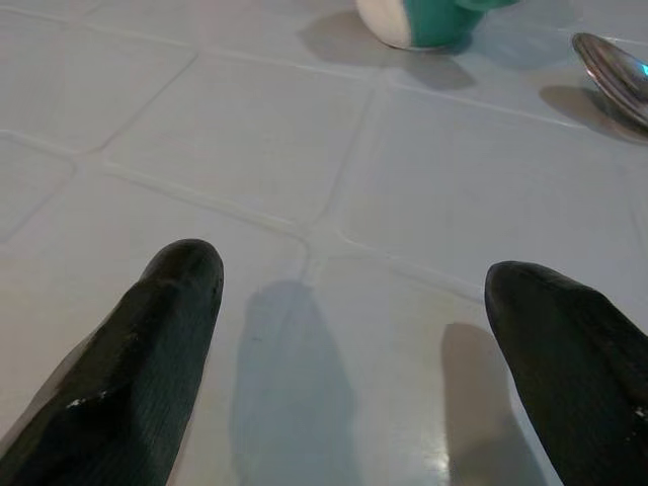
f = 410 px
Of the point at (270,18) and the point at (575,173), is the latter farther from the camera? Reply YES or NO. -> NO
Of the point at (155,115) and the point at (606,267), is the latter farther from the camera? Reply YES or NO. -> NO
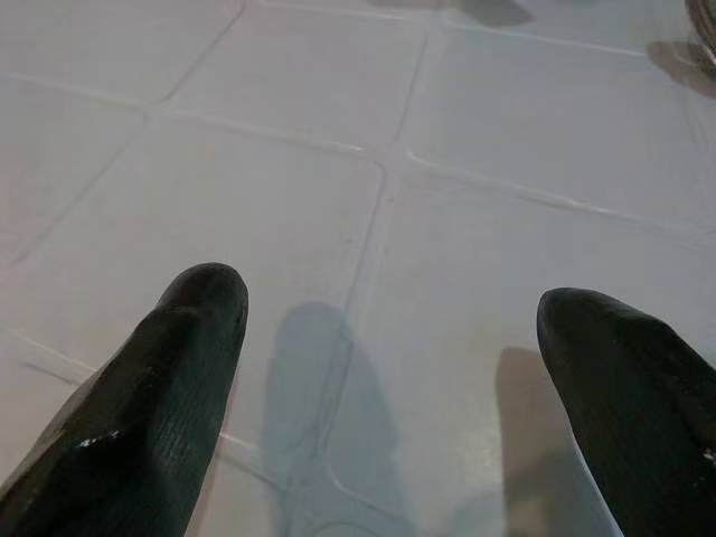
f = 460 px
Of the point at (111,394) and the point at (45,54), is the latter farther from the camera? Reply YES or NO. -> YES
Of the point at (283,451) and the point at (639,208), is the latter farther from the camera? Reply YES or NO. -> YES
